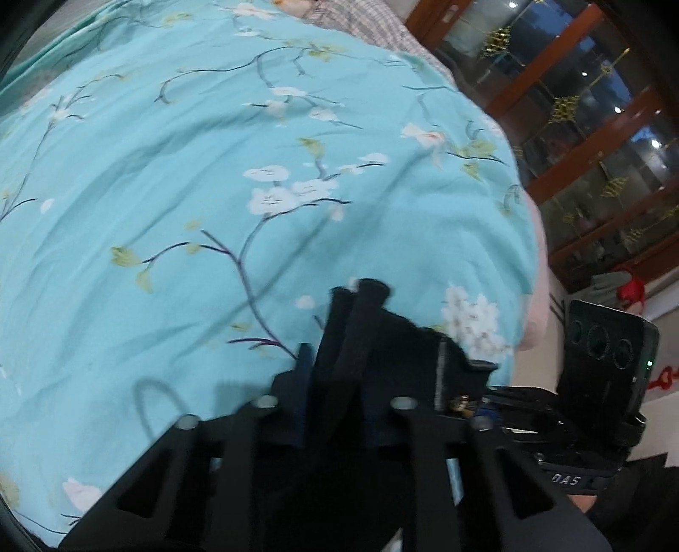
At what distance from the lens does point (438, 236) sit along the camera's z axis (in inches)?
7.44

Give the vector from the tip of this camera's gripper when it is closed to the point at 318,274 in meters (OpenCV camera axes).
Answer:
(-0.009, -0.038, 0.013)

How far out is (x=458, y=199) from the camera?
211 millimetres

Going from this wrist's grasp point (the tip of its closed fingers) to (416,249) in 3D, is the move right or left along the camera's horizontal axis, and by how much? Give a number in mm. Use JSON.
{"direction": "right", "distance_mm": 57}

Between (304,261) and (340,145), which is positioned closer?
(304,261)

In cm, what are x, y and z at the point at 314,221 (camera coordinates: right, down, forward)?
(-1.2, -3.6, 15.3)

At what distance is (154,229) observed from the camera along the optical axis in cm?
11.5

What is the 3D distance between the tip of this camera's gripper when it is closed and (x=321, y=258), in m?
0.051

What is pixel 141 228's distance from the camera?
11.1cm

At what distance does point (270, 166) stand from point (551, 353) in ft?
5.969

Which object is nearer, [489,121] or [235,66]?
[235,66]

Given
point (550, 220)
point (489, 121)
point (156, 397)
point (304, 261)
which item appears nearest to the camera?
point (156, 397)

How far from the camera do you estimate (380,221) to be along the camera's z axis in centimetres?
17.2

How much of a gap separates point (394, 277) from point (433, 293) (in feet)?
0.109

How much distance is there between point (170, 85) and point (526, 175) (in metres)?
2.249

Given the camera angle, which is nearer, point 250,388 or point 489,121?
point 250,388

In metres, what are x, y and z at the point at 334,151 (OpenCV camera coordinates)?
(0.000, -0.096, 0.179)

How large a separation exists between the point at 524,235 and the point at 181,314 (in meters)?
0.308

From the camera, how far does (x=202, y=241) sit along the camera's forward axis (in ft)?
0.406

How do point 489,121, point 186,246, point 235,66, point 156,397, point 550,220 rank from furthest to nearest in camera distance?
1. point 550,220
2. point 489,121
3. point 235,66
4. point 186,246
5. point 156,397

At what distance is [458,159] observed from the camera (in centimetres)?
23.3

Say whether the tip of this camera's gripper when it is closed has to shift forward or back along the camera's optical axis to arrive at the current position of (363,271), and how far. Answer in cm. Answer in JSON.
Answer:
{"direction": "forward", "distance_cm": 2.5}

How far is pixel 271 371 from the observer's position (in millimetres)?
120

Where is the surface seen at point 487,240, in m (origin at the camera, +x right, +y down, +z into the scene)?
(0.142, -0.038, 0.212)

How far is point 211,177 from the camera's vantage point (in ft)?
0.443

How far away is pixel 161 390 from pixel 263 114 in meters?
0.193

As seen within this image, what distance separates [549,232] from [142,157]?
2.291 m
